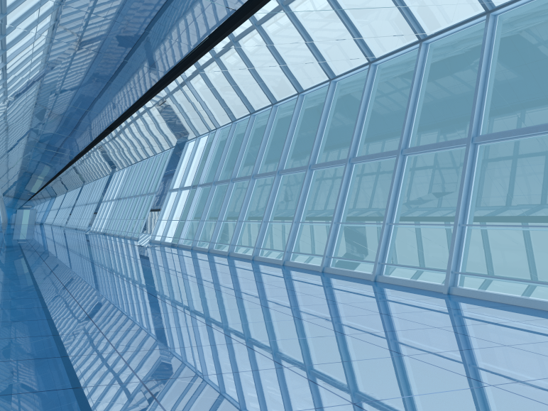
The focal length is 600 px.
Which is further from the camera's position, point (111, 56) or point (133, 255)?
point (133, 255)

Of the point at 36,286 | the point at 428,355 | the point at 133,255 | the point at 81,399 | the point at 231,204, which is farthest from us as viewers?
the point at 231,204

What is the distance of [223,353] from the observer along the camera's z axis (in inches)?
207

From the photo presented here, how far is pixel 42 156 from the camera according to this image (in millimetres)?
30305

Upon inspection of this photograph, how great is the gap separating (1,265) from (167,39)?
25.5 feet

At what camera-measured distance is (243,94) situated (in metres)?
15.4

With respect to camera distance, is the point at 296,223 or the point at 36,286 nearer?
the point at 36,286

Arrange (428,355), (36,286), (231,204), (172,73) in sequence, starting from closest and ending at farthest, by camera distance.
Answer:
1. (428,355)
2. (36,286)
3. (172,73)
4. (231,204)

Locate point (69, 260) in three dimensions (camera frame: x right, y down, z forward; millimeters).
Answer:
(-4964, 1227, 16000)

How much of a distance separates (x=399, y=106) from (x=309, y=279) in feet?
111

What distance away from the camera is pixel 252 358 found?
507 centimetres

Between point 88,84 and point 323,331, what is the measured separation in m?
9.14

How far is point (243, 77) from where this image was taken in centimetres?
1266

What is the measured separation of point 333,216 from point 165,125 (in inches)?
356

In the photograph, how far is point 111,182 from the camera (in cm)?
4233

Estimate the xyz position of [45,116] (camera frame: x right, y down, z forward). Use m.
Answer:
(-6.89, -2.66, 18.50)

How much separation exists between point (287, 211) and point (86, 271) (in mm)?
23274

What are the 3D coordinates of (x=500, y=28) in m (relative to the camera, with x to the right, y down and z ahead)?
(19.59, -14.62, 49.27)

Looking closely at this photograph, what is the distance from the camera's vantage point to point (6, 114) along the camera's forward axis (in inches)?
776

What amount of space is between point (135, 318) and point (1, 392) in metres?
2.86

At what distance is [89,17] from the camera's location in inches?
348

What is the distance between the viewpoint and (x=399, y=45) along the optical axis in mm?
11851
